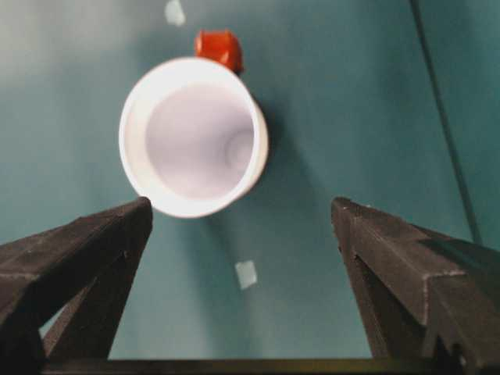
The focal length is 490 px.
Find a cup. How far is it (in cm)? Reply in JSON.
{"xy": [193, 141], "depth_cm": 29.6}
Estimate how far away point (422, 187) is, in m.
0.324
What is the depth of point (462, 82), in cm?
31.9
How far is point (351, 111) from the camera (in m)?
0.325
